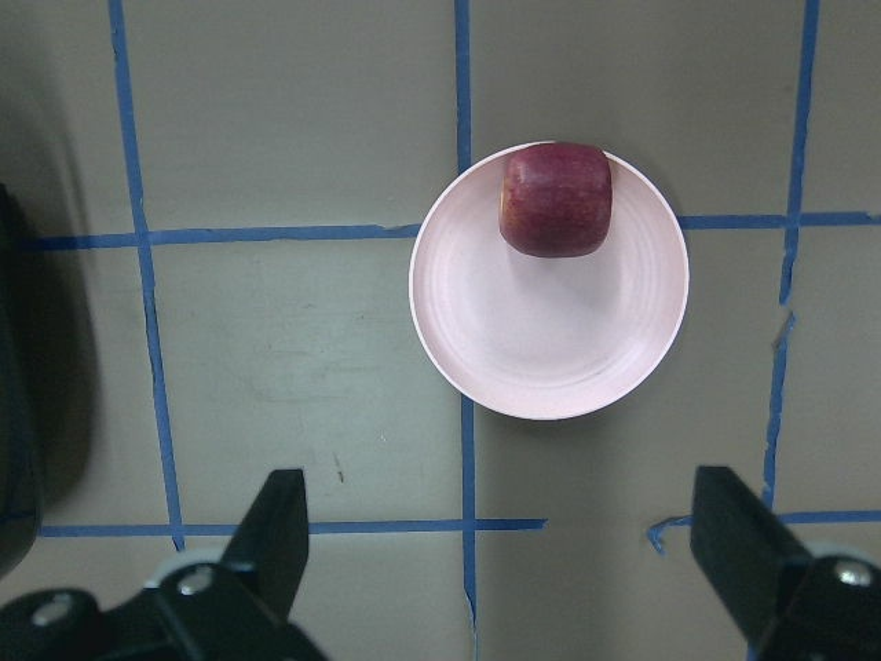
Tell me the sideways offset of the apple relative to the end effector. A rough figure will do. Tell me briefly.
Roughly 45 millimetres to the right.
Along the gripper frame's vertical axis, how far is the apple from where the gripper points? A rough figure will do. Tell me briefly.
I'd say 59 millimetres up.
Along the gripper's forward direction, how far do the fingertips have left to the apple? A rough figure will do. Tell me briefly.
About 248 millimetres along the axis.
